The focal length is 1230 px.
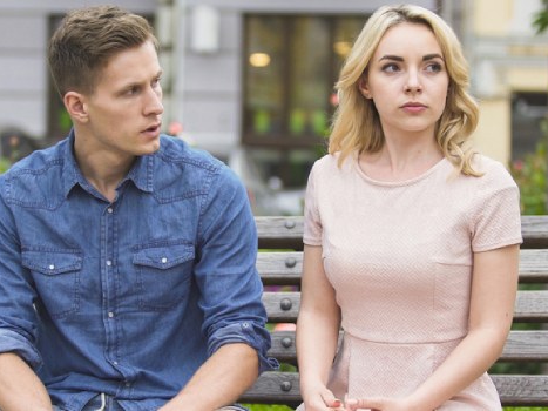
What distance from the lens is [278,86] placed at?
19.7 m

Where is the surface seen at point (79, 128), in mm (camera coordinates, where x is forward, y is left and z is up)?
(3471, 549, 217)

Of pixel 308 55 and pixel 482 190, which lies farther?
pixel 308 55

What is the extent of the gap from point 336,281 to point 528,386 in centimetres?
98

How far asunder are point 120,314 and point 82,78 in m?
0.66

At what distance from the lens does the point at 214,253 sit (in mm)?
3446

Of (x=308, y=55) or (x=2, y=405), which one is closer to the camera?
(x=2, y=405)

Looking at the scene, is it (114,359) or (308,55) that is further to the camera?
(308,55)

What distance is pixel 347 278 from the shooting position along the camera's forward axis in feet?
10.7

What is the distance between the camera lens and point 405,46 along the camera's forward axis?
324 centimetres

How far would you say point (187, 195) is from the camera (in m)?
3.46

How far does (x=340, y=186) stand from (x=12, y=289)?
37.5 inches

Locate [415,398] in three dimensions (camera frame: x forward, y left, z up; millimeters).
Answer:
(3129, -360, -489)

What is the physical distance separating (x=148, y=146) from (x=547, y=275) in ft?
4.55

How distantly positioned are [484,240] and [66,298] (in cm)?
115

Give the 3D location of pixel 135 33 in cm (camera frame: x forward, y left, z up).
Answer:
(332, 37, 46)

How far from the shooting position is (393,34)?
3265 mm

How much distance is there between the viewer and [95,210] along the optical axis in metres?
3.43

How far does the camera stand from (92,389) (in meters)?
3.43

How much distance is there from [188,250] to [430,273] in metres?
0.69

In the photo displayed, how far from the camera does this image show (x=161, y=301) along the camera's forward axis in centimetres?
344
